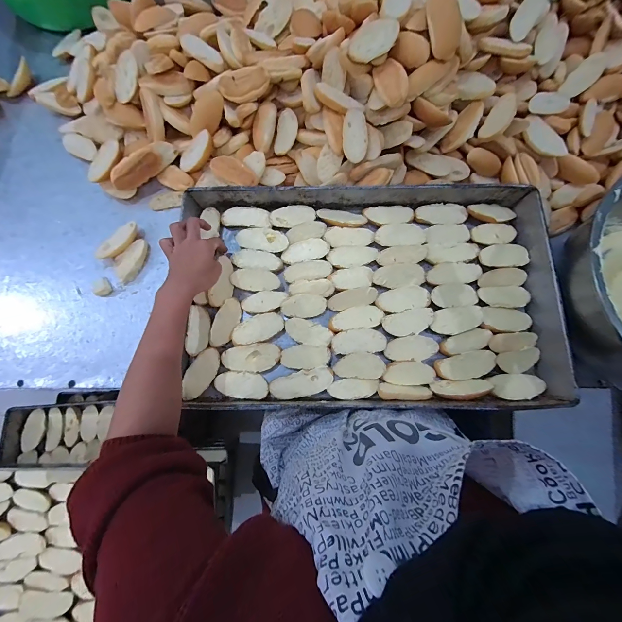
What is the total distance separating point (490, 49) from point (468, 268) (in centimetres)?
37.6

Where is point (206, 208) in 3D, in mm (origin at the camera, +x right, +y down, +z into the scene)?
(-198, -195, 515)

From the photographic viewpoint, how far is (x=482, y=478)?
23.0 centimetres

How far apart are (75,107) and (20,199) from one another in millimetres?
228

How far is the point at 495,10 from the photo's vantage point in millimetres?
452

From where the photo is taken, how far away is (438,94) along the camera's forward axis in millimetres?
466

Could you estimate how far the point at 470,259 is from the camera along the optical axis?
19.44 inches

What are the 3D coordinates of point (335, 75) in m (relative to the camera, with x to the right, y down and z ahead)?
(0.041, -0.405, 0.466)

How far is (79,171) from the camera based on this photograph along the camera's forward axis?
563 mm

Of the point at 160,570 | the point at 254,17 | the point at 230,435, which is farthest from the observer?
the point at 230,435

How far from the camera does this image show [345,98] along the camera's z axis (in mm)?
475

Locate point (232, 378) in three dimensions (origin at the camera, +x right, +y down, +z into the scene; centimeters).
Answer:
(-13.0, 11.2, 44.8)

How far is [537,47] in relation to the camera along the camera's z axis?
514 mm

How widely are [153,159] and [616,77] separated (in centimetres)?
88.1

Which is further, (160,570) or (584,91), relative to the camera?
(584,91)

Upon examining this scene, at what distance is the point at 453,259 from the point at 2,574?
1044mm

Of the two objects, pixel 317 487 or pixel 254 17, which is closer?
pixel 317 487

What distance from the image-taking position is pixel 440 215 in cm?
50.9

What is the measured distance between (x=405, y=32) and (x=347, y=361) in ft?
1.727

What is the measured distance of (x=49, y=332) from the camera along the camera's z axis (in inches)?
19.18

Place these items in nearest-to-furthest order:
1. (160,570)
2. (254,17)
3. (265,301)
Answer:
(160,570) → (265,301) → (254,17)

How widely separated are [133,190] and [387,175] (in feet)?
1.588

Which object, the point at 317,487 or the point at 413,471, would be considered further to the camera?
the point at 413,471
